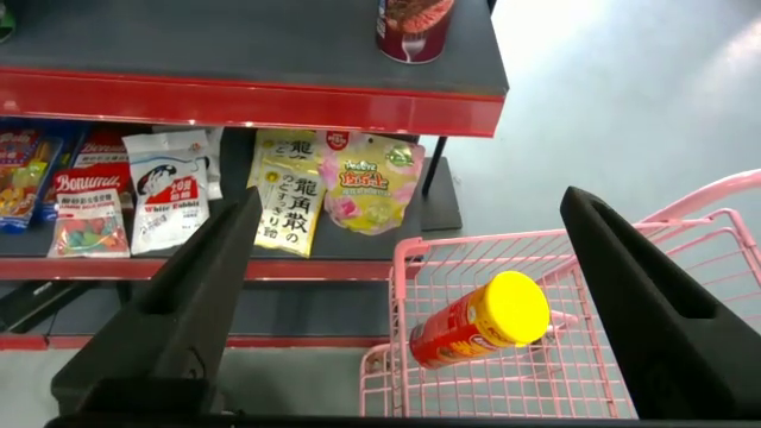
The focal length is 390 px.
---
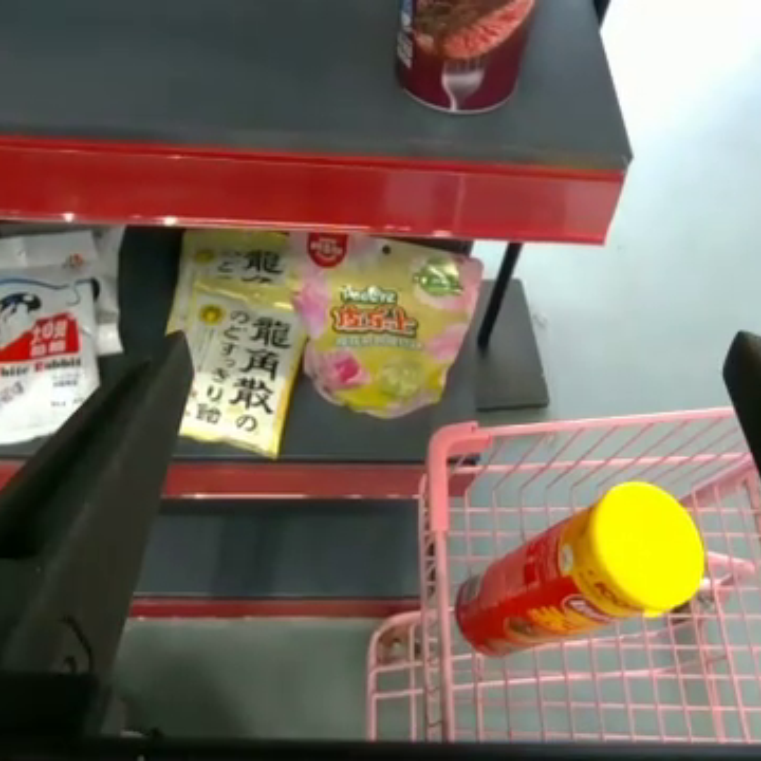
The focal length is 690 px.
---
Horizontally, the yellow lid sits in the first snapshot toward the right.
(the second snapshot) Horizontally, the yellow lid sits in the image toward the right.
